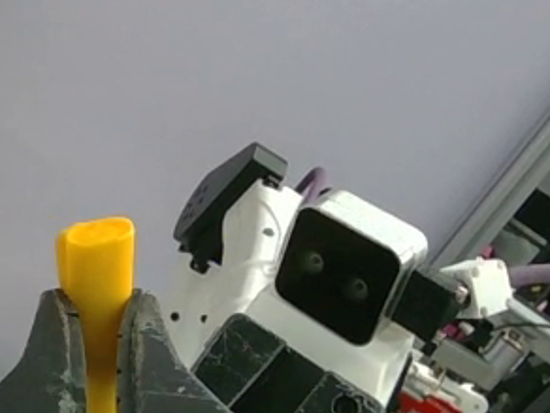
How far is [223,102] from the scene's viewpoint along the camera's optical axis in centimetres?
84.6

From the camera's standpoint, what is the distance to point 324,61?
84.9 cm

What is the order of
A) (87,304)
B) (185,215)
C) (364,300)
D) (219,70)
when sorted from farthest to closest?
(219,70) > (185,215) > (364,300) > (87,304)

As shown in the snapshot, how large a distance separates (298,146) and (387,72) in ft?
0.375

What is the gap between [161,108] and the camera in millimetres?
838

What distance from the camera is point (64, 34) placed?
2.614ft

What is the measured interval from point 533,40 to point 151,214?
42.3cm

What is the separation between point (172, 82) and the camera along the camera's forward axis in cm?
83.1

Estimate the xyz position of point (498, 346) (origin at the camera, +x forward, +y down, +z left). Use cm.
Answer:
(114.0, 18.2, -28.2)

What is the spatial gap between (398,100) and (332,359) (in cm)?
60.9

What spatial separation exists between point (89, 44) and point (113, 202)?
171mm

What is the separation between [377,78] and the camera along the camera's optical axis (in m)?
0.864

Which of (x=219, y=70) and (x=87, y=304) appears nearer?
(x=87, y=304)

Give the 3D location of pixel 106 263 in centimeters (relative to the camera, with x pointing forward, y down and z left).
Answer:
(13.2, 0.9, 2.8)

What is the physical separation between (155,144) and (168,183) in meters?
0.046

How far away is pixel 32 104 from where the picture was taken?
81.4 cm

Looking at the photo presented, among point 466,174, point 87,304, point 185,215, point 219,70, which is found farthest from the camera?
point 466,174

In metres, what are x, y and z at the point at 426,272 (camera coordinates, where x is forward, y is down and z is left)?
(0.299, 0.023, -0.050)

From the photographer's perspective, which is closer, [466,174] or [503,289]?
[503,289]

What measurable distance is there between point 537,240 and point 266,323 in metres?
0.809

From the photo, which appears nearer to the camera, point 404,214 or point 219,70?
point 219,70

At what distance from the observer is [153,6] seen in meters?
0.803

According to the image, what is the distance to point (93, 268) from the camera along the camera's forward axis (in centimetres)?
13.1
